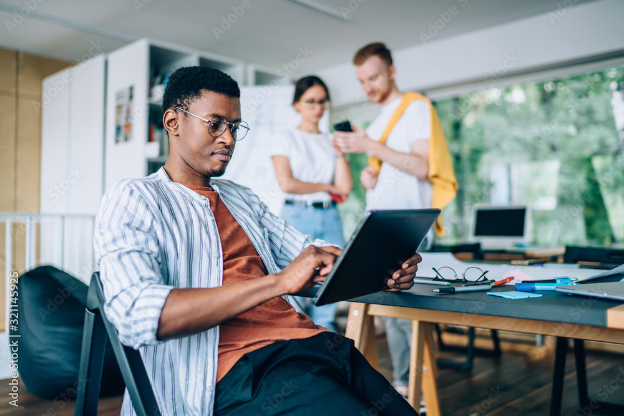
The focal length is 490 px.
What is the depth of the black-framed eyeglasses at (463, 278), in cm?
134.3
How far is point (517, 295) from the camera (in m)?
1.02
